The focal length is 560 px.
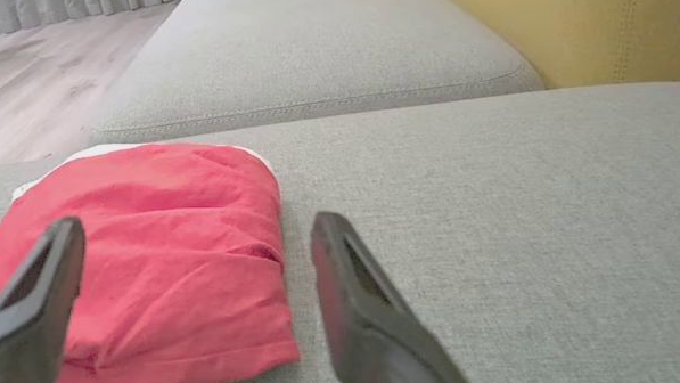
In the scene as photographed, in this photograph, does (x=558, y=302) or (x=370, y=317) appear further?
(x=558, y=302)

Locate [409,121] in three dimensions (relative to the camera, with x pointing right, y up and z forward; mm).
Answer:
(51, 54, 462)

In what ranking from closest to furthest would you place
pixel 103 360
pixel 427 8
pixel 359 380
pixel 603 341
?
1. pixel 359 380
2. pixel 103 360
3. pixel 603 341
4. pixel 427 8

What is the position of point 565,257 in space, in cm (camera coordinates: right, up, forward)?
(10.1, -3.0, 29.5)

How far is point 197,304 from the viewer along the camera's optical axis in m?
0.213

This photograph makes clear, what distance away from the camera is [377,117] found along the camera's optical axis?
48.7 cm

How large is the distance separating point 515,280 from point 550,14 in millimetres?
516

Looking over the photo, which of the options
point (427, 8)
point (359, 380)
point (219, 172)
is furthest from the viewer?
point (427, 8)

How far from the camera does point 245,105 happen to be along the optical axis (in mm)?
645

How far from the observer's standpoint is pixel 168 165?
285mm

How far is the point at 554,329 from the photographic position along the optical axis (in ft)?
0.835

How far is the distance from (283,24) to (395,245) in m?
0.606

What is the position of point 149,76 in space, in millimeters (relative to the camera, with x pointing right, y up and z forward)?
(-254, 157, 727)

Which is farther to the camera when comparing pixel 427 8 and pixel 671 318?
pixel 427 8

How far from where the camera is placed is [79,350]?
197mm

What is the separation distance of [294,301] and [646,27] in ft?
1.664

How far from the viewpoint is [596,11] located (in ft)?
2.100

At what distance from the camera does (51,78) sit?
2226 mm

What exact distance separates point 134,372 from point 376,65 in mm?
537

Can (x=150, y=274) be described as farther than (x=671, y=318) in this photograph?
No

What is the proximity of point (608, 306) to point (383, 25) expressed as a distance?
1.949ft

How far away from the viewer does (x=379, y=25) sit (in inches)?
31.27

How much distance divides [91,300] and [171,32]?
843 millimetres
